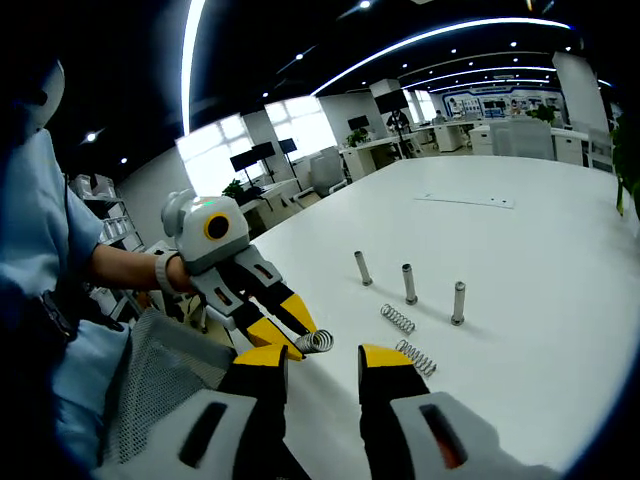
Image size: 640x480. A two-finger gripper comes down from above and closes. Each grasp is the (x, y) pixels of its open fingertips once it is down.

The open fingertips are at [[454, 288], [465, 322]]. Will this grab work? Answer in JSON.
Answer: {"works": true}

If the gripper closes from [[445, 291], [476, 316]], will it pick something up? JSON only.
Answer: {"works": true}

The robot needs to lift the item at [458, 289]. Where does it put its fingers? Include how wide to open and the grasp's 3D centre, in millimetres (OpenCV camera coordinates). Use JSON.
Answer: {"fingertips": [[436, 298], [482, 310]], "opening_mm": 60, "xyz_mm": [150, 65, 192]}

